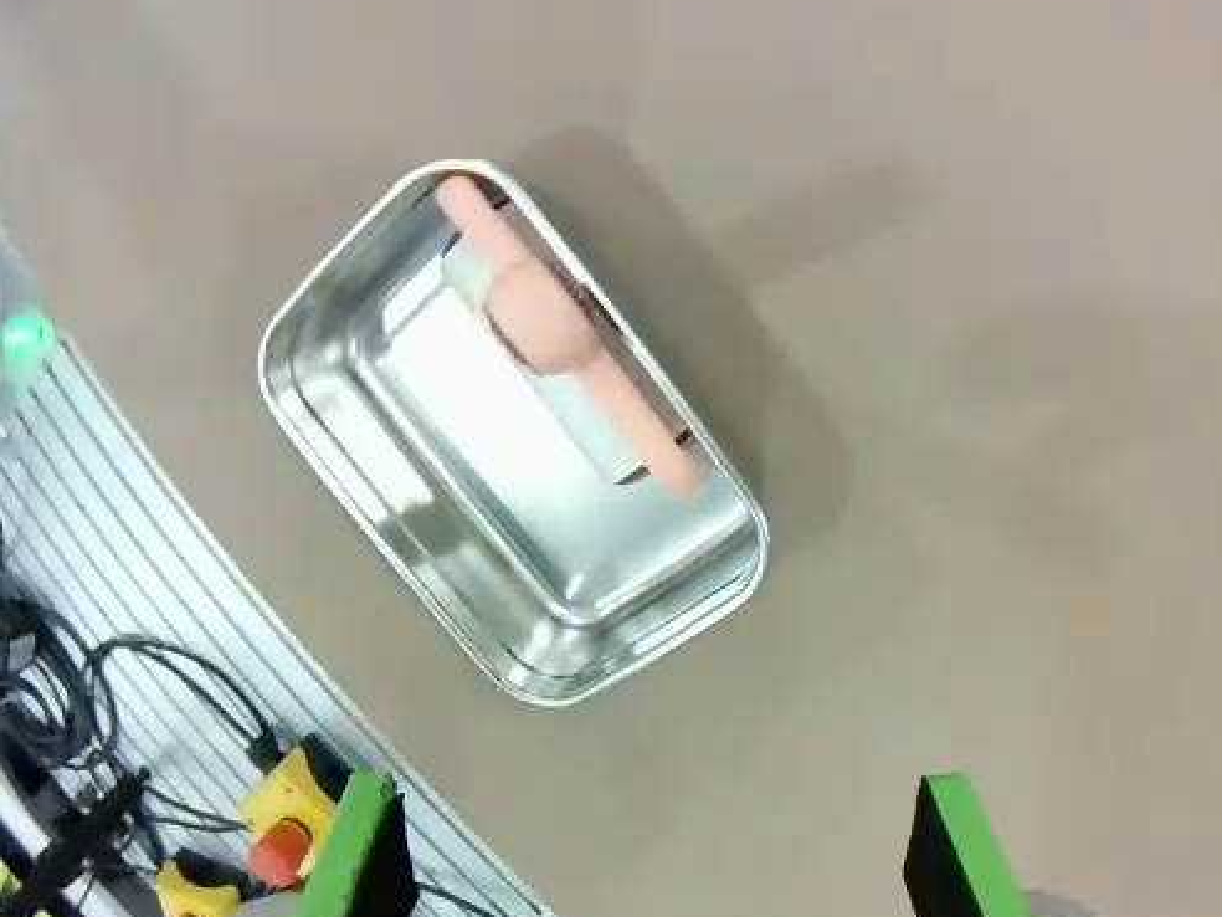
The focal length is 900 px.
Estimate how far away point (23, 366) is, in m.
0.552
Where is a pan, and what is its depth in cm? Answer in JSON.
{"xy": [512, 493], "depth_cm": 36.9}
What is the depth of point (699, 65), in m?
0.290
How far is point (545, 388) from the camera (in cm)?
30.5
